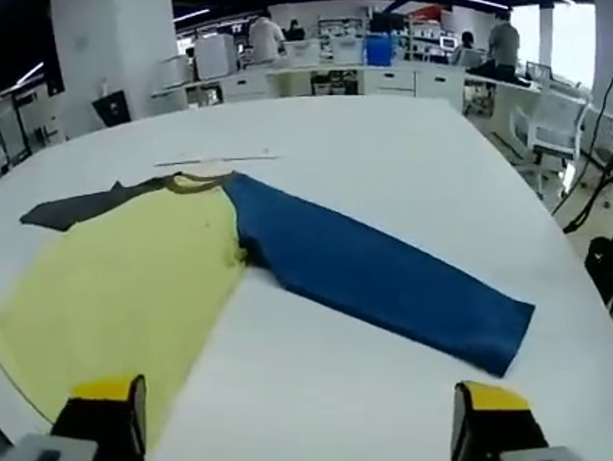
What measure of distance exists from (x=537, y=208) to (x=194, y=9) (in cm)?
684.8

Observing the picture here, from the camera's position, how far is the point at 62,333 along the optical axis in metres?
0.23

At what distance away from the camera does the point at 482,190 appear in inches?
15.63

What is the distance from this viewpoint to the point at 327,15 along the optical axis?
16.948 ft

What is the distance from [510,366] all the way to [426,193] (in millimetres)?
270

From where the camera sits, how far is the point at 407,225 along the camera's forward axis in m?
0.34

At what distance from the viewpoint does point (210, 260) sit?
12.40 inches

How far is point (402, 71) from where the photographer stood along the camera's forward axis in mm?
2001

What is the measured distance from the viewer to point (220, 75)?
2.33 m

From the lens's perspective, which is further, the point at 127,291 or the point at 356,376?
the point at 127,291

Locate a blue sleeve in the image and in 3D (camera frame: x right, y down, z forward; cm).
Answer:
[379,270], at (7.0, 3.8, 28.3)

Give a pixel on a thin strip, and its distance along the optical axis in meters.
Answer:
[216, 157], 0.588 meters

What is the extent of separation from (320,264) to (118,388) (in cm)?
23.2

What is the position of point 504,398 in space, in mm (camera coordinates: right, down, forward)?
(69, 57, 76)

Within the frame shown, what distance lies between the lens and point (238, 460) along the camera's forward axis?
0.15m

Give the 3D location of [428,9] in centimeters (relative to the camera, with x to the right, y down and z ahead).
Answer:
(254.6, -455.9, 465.6)

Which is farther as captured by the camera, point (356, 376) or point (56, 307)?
point (56, 307)

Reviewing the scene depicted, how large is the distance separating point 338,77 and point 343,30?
172.0 cm

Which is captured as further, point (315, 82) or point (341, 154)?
point (315, 82)
